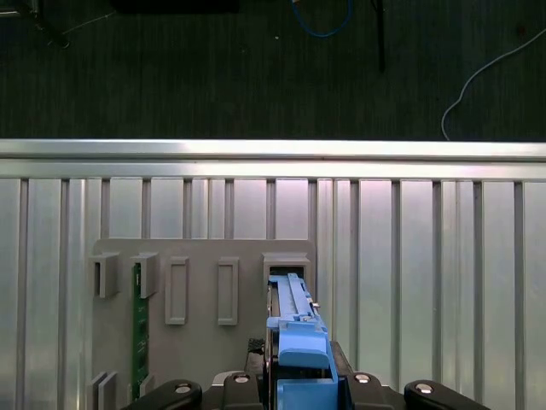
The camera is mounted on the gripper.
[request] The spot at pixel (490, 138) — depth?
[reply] 1.14 m from the camera.
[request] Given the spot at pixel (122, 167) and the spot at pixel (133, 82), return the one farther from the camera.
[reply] The spot at pixel (133, 82), it's more distant.
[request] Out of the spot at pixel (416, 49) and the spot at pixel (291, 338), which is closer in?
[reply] Pretty sure it's the spot at pixel (291, 338).
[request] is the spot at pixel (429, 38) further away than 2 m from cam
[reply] No.
